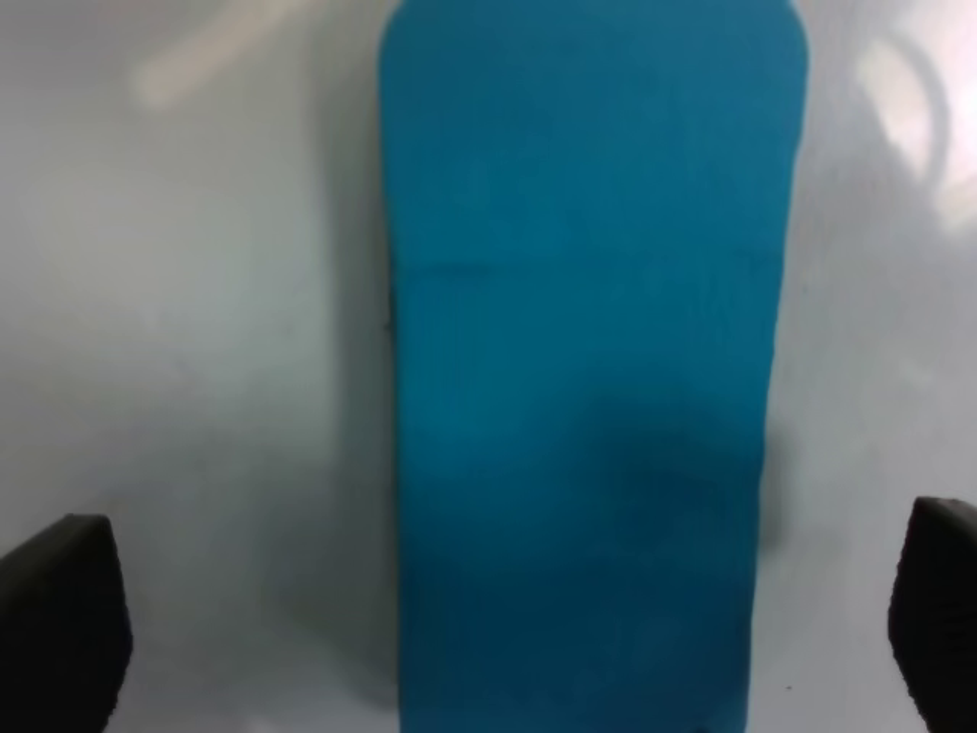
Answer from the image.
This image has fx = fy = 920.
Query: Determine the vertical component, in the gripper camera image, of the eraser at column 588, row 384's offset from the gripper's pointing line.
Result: up: 30 mm
